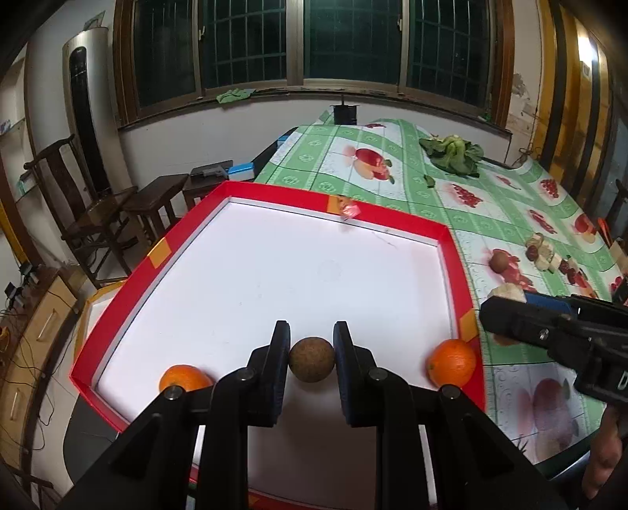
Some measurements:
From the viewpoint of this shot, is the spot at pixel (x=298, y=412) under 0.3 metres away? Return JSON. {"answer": true}
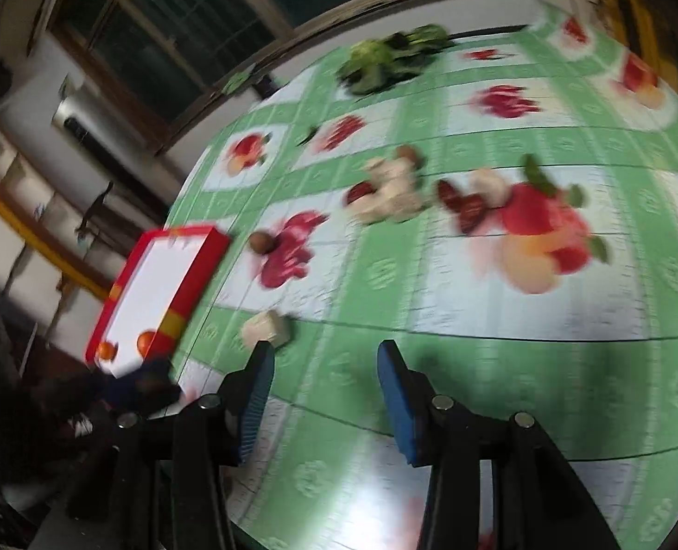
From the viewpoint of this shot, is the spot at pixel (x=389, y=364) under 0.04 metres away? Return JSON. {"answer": false}
